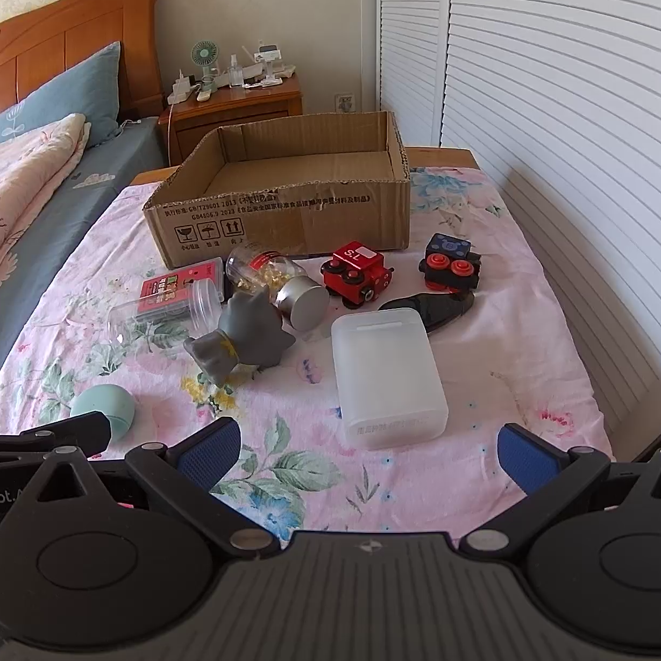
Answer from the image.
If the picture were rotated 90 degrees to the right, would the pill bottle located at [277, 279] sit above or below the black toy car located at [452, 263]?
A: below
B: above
B: above
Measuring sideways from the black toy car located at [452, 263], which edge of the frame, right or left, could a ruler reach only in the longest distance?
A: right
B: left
B: left
